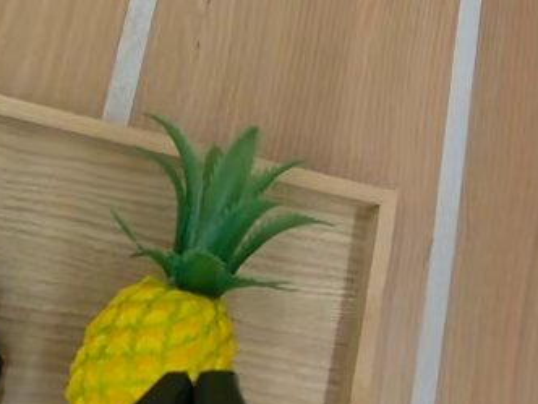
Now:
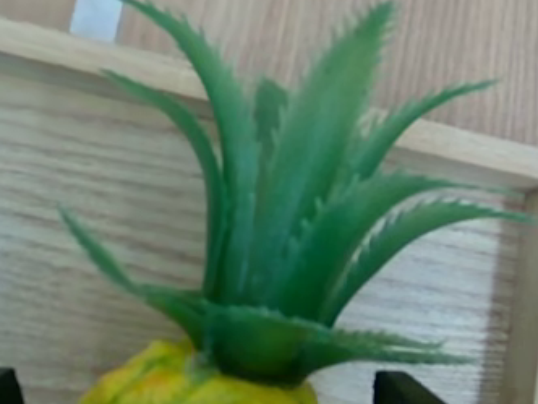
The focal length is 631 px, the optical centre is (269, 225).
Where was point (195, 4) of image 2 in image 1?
[176, 98]
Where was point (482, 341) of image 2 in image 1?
[340, 295]
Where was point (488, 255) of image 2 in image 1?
[345, 246]
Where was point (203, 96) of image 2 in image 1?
[178, 156]
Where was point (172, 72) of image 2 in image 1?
[163, 142]
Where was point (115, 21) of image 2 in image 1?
[129, 108]
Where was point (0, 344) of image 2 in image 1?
[67, 291]
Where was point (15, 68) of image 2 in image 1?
[75, 139]
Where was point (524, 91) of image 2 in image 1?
[373, 148]
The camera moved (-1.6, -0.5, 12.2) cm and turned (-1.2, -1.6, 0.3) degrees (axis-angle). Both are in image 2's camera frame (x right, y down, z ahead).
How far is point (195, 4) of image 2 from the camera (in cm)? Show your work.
In image 1: (176, 98)
Lens distortion: small
With the camera's turn undone = (176, 98) rotated by (1.2, 1.6, -0.3) degrees = (193, 85)
Shift in y = 85 - 4 = 81 px
Pixels from centre = 85 - 225 = -140 px
Depth = (focal length × move down - pixels from centre × move ahead) / shift = (631 × (-0.5) - (-140) × 12.2) / 81 = (-315.5 - (-1708)) / 81 = 1392.5 / 81 = 17.2 cm
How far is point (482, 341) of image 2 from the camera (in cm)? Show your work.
In image 1: (340, 295)
Lens distortion: small
With the camera's turn undone = (340, 295) rotated by (1.2, 1.6, -0.3) degrees = (358, 281)
Shift in x = 358 - 482 = -124 px
Pixels from centre = 358 - 269 = 89 px
Depth = (focal length × move right - pixels from centre × move ahead) / shift = (631 × (-1.6) - 89 × 12.2) / (-124) = (-1009.6 - 1085.8) / (-124) = -2095.4 / (-124) = 16.9 cm
